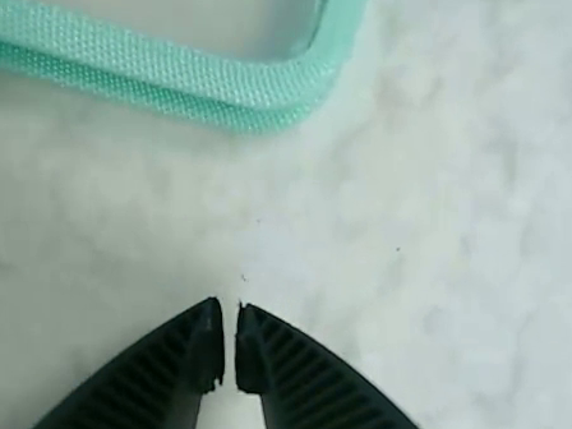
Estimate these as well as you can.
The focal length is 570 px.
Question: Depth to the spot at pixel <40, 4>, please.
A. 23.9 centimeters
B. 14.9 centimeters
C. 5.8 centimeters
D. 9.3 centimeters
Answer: B

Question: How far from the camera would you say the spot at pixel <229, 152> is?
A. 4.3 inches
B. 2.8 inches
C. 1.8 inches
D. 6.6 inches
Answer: D

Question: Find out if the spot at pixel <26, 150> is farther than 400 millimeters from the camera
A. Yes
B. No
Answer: B

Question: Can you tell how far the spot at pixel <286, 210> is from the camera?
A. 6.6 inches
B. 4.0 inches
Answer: A

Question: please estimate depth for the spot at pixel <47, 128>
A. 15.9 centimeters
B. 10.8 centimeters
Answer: A

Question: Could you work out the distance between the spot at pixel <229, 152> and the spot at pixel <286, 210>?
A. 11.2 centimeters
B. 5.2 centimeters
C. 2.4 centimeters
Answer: C

